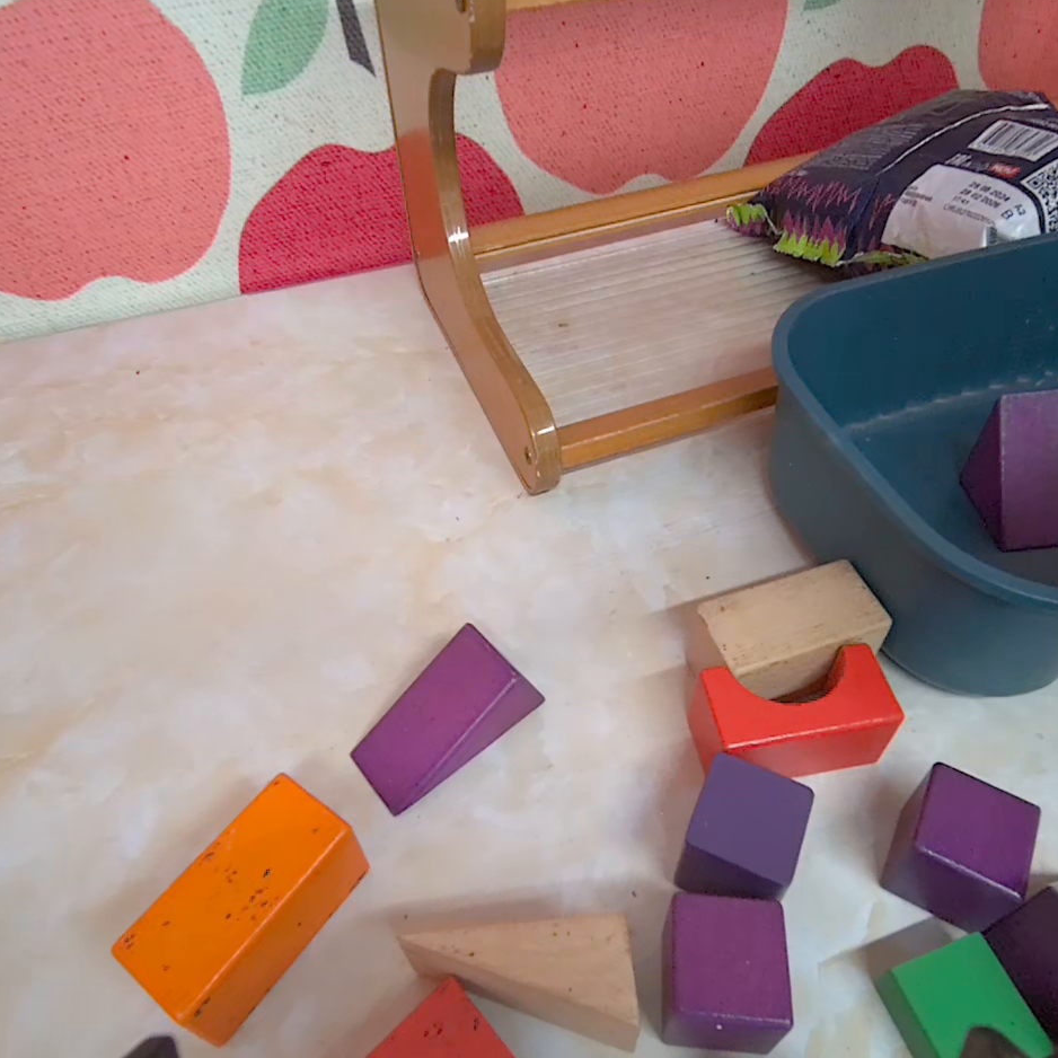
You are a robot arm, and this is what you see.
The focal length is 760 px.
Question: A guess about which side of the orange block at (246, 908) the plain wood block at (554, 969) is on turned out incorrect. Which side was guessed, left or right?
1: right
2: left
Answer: 2: left

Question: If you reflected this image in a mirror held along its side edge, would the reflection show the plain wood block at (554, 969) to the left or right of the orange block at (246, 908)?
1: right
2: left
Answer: 2: left

